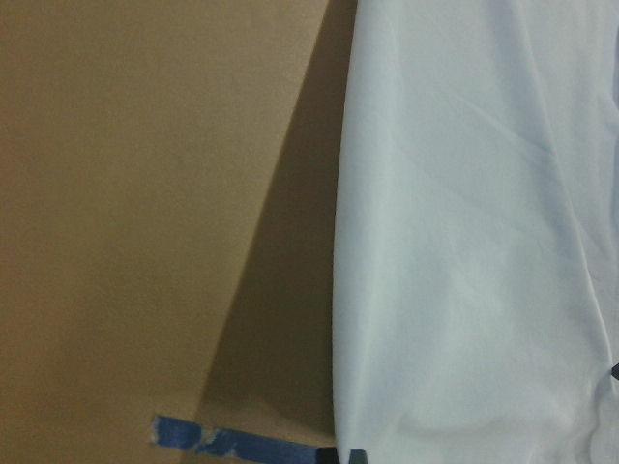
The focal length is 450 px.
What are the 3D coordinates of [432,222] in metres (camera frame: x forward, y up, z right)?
(0.238, 0.006, 0.065)

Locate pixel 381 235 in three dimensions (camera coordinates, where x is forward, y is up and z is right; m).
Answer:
(0.213, 0.000, 0.034)

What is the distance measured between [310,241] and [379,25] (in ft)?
0.361

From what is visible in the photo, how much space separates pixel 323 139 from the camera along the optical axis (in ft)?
0.668

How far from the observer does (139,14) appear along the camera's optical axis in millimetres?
160

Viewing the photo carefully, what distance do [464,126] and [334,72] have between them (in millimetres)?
92

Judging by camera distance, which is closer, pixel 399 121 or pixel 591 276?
pixel 399 121

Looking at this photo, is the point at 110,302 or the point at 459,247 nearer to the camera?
the point at 110,302

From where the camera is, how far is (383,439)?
20.5 cm

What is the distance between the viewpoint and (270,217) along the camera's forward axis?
0.618ft

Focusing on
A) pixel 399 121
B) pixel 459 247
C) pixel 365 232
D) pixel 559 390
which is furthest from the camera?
pixel 559 390

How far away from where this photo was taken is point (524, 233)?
289mm

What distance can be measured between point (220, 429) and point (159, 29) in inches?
5.98

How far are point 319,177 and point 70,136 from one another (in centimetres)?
10.0

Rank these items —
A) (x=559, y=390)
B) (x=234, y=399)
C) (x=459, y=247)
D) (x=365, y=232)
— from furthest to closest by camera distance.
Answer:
(x=559, y=390)
(x=459, y=247)
(x=365, y=232)
(x=234, y=399)

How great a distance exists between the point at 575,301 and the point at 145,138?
0.307 m

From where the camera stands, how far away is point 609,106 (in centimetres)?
35.4

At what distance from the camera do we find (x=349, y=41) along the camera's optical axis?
212 millimetres

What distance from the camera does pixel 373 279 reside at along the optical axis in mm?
206

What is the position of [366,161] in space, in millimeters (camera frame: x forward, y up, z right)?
(209, 34, 26)

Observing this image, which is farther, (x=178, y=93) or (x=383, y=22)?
(x=383, y=22)

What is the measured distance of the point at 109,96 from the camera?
15.4 centimetres

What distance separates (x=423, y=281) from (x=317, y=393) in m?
0.078
